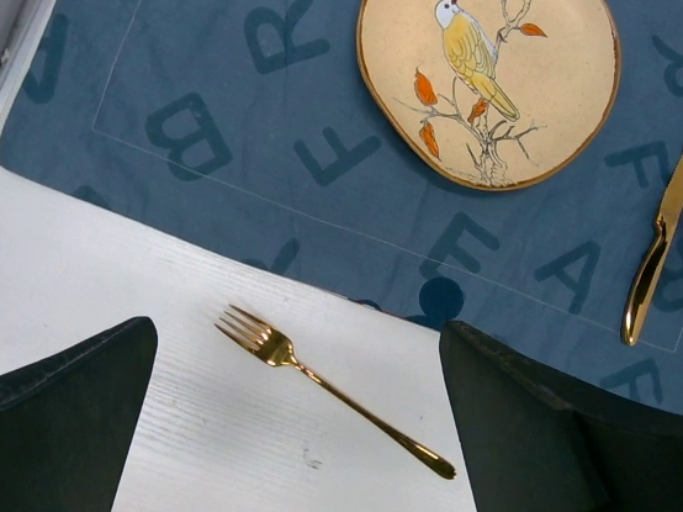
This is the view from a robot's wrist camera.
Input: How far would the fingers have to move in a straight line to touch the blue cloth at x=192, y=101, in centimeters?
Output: 24.2
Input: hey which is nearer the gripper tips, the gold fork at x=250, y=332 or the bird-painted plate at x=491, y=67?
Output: gold fork
